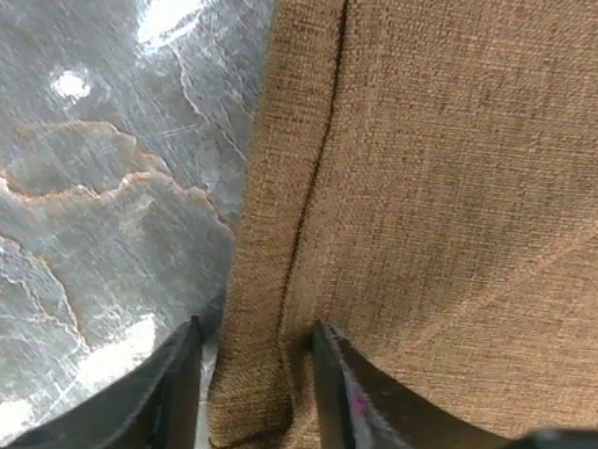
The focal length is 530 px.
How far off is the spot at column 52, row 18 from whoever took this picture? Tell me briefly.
About 4.9 in.
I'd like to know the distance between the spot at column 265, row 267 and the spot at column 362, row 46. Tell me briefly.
Best guess: 2.3 in.
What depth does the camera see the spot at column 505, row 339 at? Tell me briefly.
Depth: 6.1 in.
